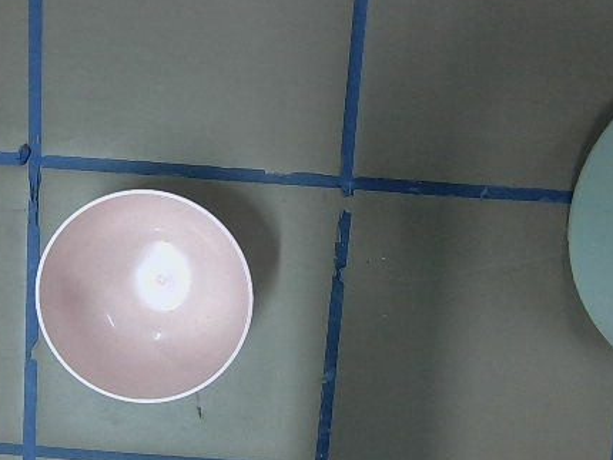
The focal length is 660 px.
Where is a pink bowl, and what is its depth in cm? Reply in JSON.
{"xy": [143, 278], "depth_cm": 51.6}
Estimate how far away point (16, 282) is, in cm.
52.4
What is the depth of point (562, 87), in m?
0.490
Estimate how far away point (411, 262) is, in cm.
51.4
